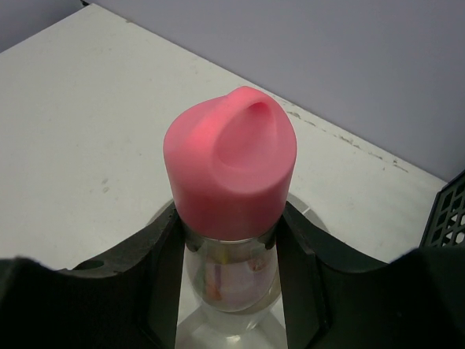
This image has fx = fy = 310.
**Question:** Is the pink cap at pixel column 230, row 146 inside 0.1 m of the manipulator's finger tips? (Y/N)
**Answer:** Y

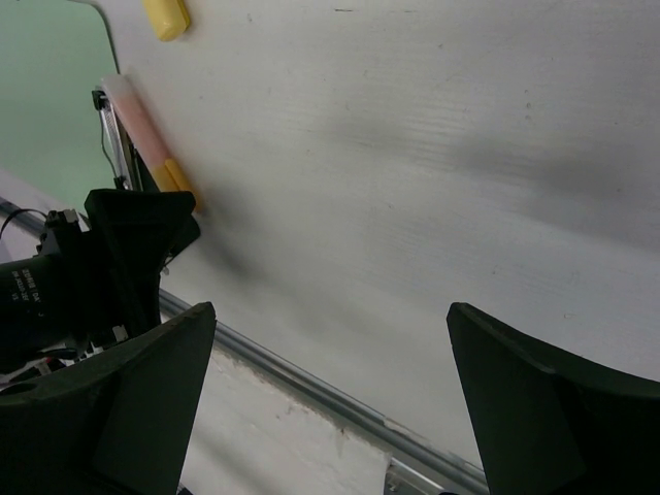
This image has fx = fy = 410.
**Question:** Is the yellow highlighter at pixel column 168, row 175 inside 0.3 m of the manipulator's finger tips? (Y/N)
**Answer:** Y

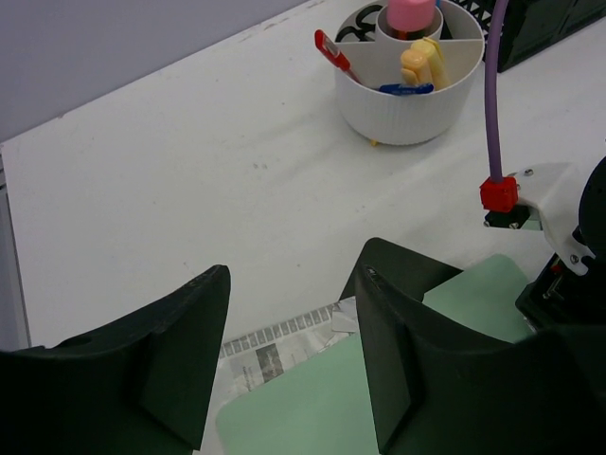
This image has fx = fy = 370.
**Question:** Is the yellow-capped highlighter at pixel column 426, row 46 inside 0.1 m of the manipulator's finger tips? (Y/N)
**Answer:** N

